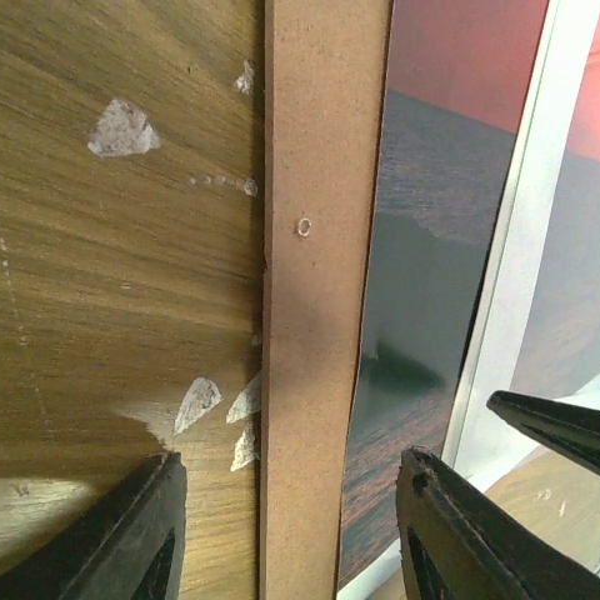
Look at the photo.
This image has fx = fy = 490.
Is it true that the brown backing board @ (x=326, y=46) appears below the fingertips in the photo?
no

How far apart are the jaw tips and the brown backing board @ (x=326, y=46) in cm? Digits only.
9

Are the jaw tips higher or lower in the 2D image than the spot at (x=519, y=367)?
lower

